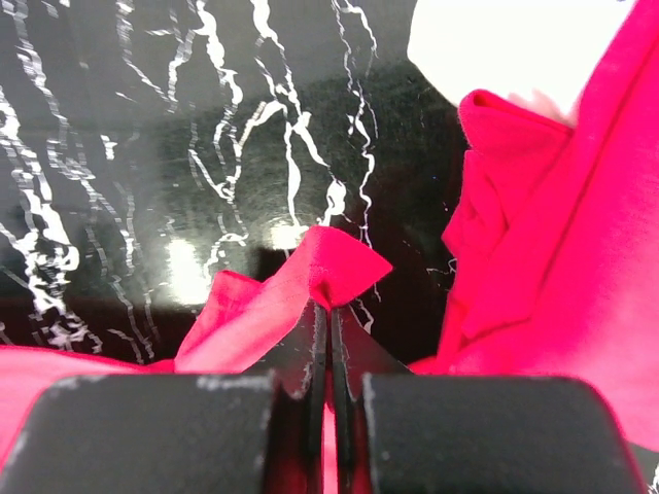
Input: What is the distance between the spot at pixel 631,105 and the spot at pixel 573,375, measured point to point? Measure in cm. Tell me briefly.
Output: Close to 9.2 centimeters.
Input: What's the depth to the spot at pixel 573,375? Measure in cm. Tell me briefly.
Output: Roughly 14.2 centimeters from the viewpoint.
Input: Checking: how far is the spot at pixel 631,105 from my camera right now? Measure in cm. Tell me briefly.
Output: Roughly 9.8 centimeters.
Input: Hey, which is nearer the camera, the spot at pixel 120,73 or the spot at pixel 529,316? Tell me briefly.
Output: That would be the spot at pixel 529,316.
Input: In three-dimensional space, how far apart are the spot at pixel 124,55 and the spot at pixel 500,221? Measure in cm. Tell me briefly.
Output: Just about 24.4 centimeters.
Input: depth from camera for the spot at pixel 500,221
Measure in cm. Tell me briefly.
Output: The camera is 15.1 centimeters from the spot at pixel 500,221.
